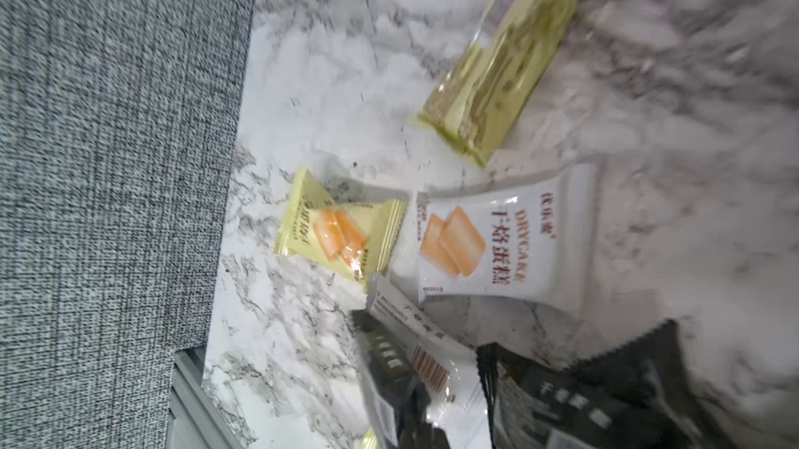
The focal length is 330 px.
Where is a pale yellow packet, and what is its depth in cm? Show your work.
Pixel: (479, 96)
Edge pixels: (475, 34), (542, 72)
Span in pixels = sqrt((542 - 475)**2 + (72 - 34)**2) = 77 px
Physical span ~ 3.1 cm
Distance from the camera = focal length * physical span / span in pixels = 330 * 3.1 / 77 = 13.3 cm
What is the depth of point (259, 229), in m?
0.266
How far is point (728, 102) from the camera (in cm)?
10.4
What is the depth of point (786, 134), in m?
0.097
